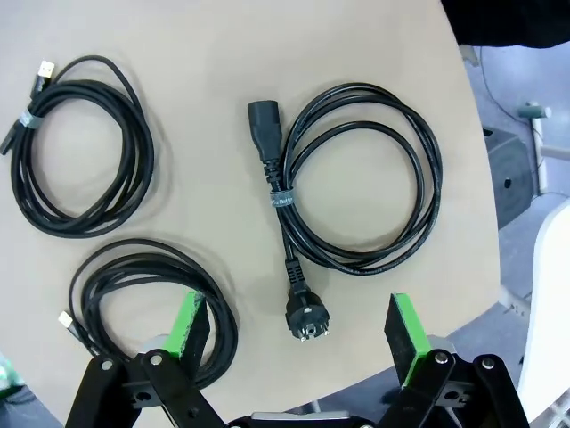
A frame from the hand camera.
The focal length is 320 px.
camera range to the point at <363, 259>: 11.1in
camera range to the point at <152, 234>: 9.9in
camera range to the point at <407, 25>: 9.3in
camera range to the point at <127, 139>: 8.3in
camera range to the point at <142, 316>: 10.6in
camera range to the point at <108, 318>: 10.5in
